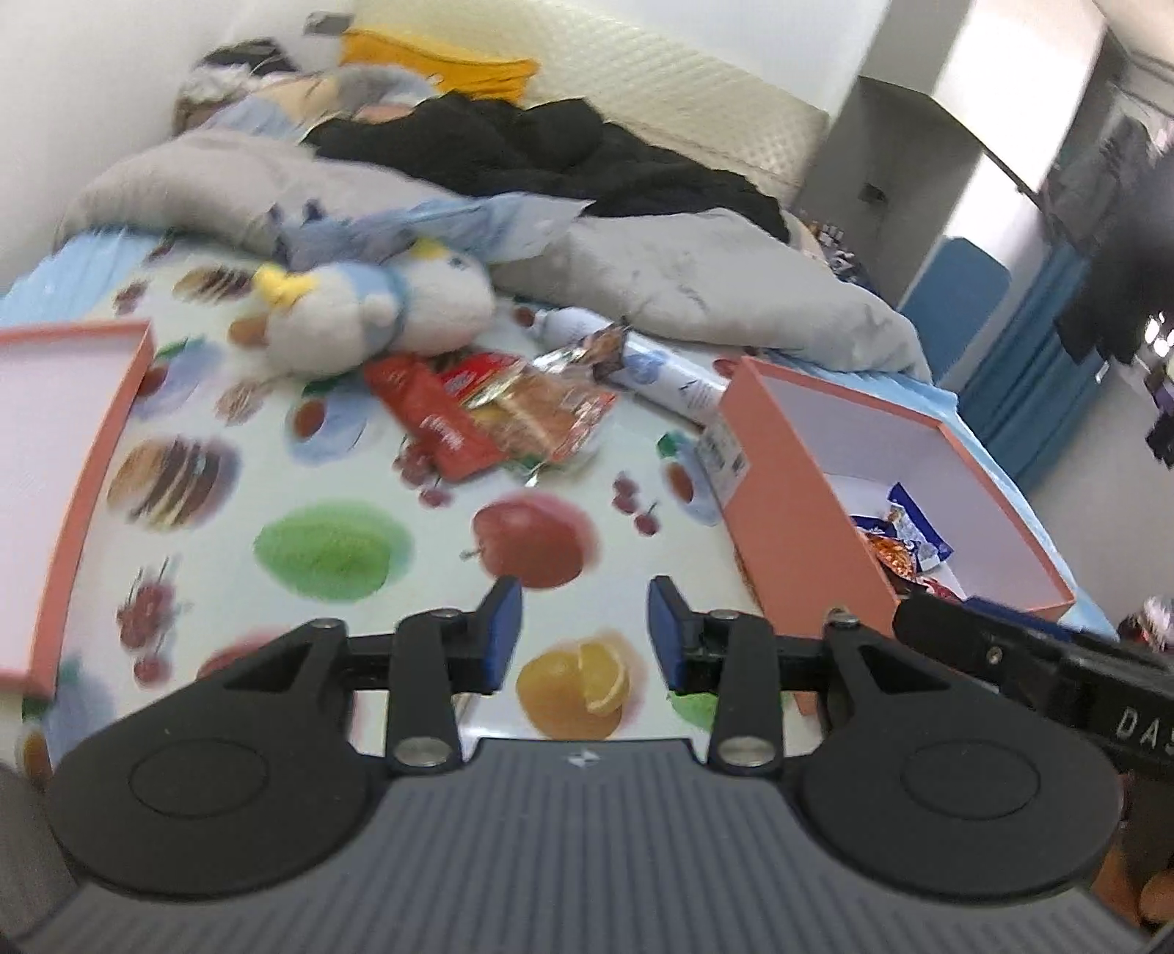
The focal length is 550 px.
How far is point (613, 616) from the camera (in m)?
0.371
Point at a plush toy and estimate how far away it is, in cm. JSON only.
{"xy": [425, 303], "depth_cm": 45.9}
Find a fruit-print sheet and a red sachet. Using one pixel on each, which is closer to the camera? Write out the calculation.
Fruit-print sheet: pixel (258, 505), depth ≈ 33.2 cm
Red sachet: pixel (446, 432), depth ≈ 43.1 cm
Comparison: 33.2 < 43.1
Closer: fruit-print sheet
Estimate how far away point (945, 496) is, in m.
0.581
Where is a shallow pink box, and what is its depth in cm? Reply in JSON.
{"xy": [792, 445], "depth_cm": 41.1}
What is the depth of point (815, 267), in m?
0.977
